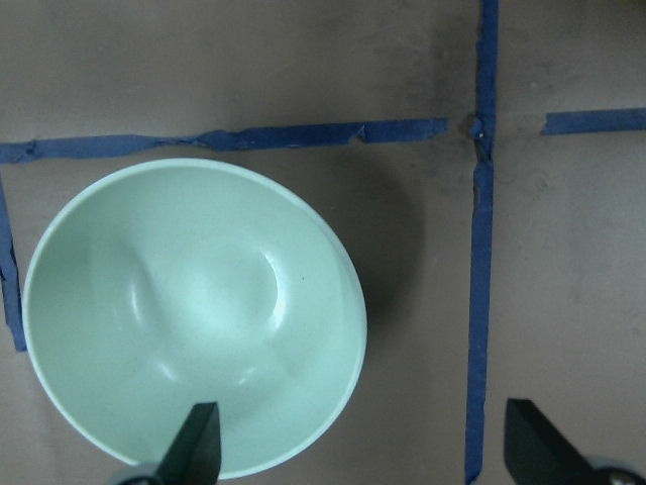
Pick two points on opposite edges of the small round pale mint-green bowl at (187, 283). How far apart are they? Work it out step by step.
Physical span ~ 13.3 cm
Edges: (25, 289), (366, 342)
Span in pixels = sqrt((366 - 25)**2 + (342 - 289)**2) = 345 px
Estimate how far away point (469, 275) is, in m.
0.235
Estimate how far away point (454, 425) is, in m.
0.255
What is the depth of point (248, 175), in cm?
17.0
